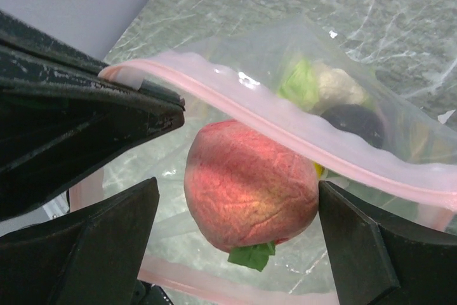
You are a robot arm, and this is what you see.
Would you say the red-pink fruit located at (x=252, y=181) is less than 8 centimetres from the gripper's fingertips? Yes or no?
yes
I need to line up with the dark round fruit located at (x=351, y=117). How far sideways? Roughly is fine. Say it as you would aloud.
right: fourteen centimetres
Depth estimate for the dark round fruit located at (x=351, y=117), please. Roughly is fine. Say it as you would aloud.
thirty-five centimetres
